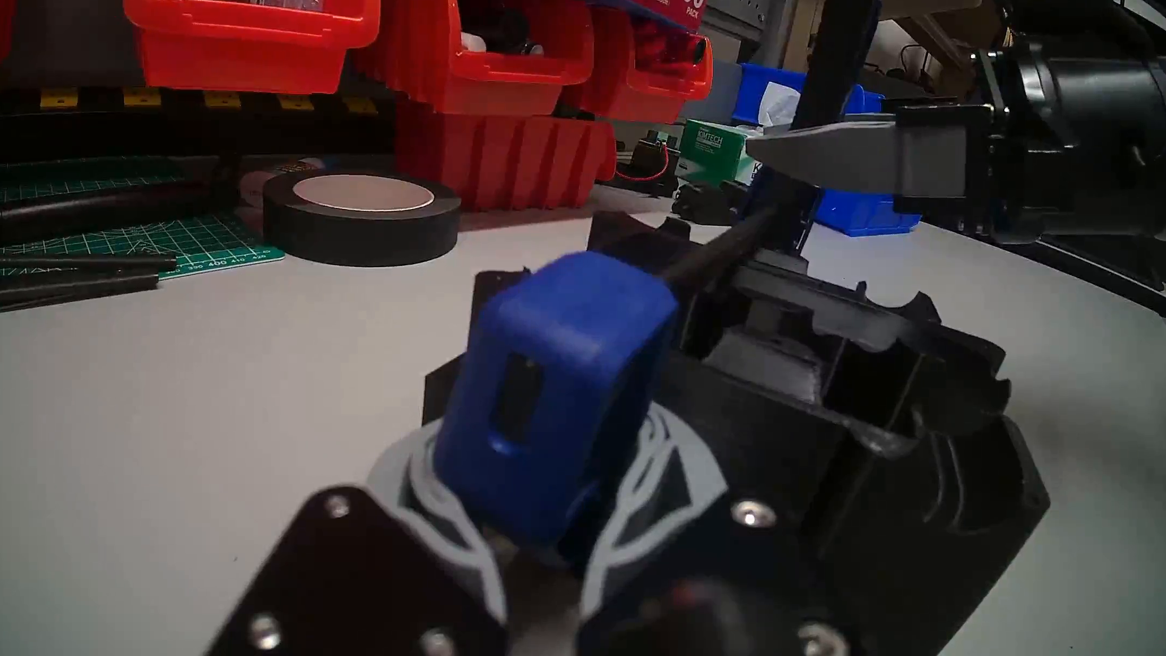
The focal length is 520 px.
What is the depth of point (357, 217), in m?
0.253
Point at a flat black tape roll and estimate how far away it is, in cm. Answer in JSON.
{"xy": [361, 217], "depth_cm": 25.4}
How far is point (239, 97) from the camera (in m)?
0.424
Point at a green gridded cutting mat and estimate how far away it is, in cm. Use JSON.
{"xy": [216, 240], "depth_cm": 25.7}
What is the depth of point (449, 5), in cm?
25.1
